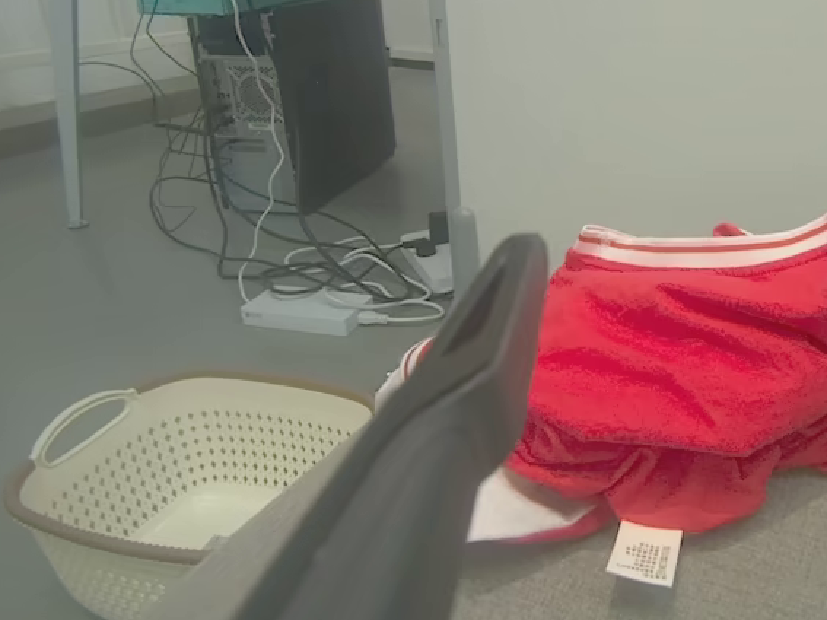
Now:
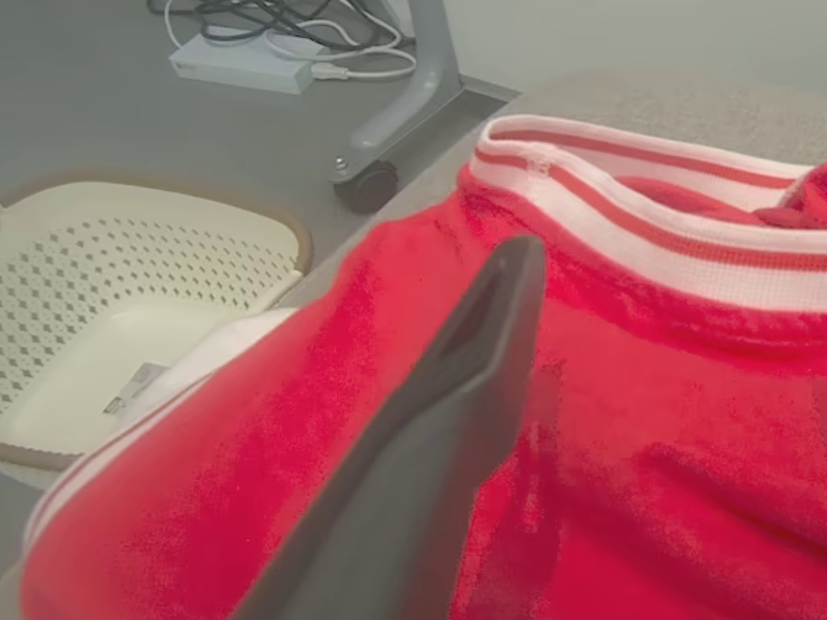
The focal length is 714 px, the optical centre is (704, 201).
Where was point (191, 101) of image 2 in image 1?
[255, 343]
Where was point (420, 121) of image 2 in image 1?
hidden
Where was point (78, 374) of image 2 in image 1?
[163, 541]
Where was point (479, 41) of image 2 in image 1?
hidden
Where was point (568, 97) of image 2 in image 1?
hidden
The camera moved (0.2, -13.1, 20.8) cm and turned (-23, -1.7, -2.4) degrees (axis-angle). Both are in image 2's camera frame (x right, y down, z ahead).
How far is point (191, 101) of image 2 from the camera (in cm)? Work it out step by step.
Match in image 1: (255, 343)
Lens distortion: too large to triangulate
Depth ≈ 95.3 cm
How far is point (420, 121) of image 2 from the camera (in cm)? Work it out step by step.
Match in image 1: hidden, so can't triangulate
Depth ≈ 83.3 cm
